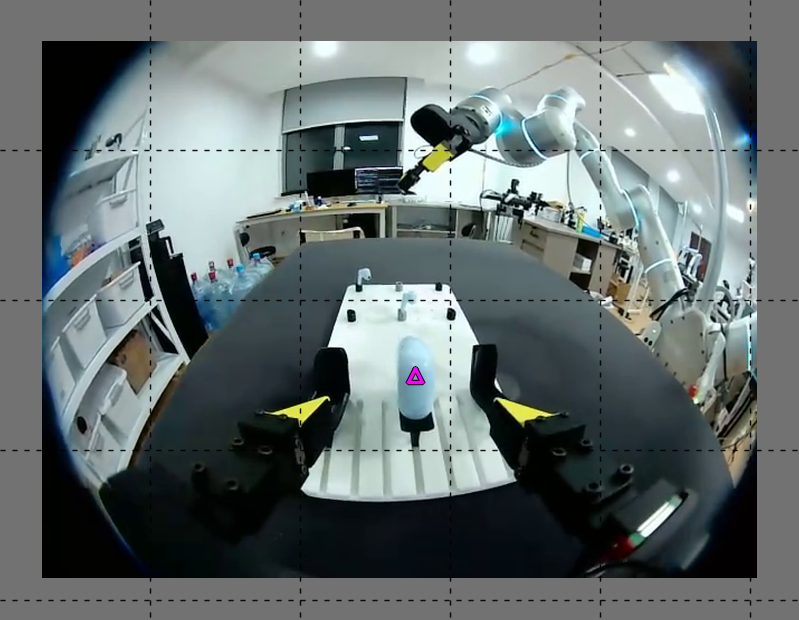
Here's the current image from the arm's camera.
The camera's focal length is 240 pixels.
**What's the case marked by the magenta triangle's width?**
22 mm

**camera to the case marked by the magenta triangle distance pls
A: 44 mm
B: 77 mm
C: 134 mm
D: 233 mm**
C

